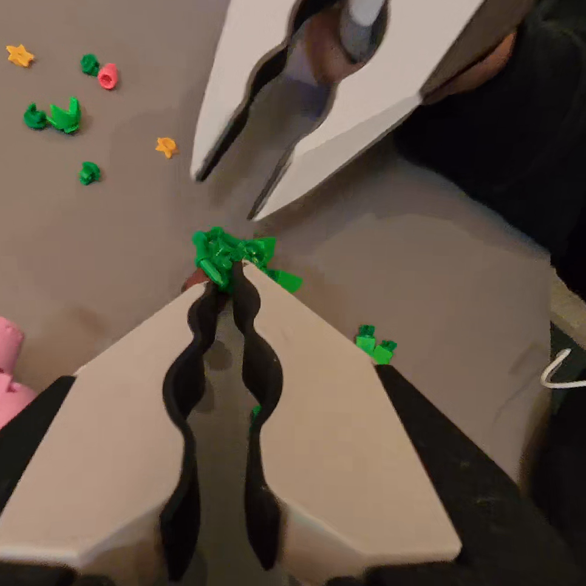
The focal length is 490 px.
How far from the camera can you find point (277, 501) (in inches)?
2.71

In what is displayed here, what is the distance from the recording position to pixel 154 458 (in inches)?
2.89

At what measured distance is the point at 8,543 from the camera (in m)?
0.058

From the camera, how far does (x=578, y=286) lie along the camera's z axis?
1.262ft
